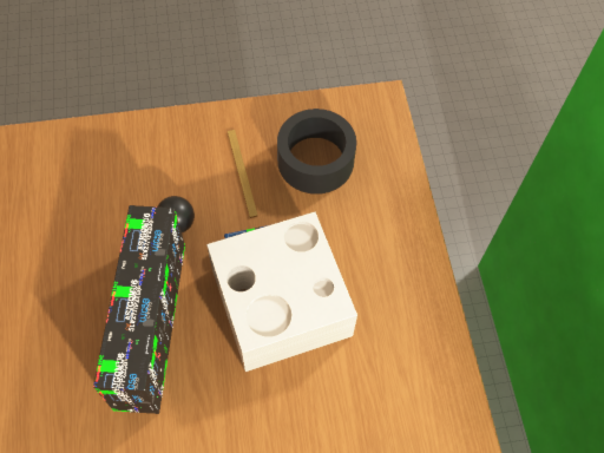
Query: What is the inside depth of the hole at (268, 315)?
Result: Around 0.2 in.
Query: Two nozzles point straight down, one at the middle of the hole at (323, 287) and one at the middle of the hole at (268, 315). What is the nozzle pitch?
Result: Around 2.8 in.
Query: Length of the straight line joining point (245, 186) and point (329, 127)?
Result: Around 5.4 in.
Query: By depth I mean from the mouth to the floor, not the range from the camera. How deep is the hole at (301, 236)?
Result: Around 0.3 in.
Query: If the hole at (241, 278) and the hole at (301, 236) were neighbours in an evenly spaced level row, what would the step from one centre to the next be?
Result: Around 3.5 in.
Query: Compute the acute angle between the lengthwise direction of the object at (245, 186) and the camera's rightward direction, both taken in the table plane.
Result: Around 75°.
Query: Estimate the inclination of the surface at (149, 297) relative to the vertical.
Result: Around 90°.
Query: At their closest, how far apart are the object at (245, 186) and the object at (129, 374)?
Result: Around 3.6 in.
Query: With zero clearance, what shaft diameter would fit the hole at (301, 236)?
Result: Around 1.6 in.
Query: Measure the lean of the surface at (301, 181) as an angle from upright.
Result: Around 0°.
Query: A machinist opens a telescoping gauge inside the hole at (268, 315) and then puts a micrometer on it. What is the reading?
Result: Around 2.0 in.
